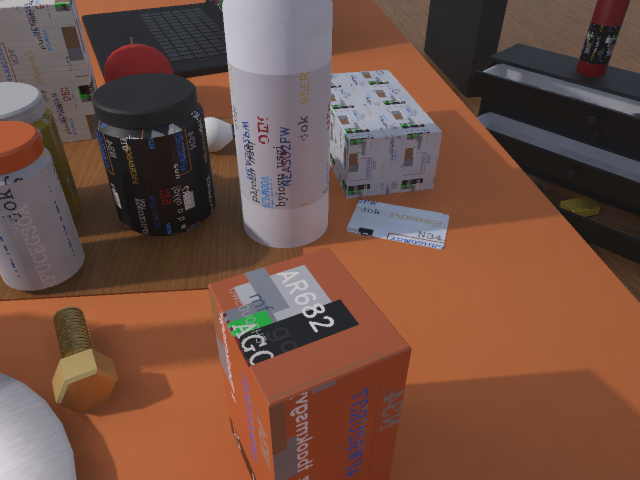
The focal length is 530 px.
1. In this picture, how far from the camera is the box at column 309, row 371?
20.5 centimetres.
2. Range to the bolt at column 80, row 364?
31.6 centimetres.
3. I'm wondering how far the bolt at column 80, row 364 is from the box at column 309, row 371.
17.9 centimetres.
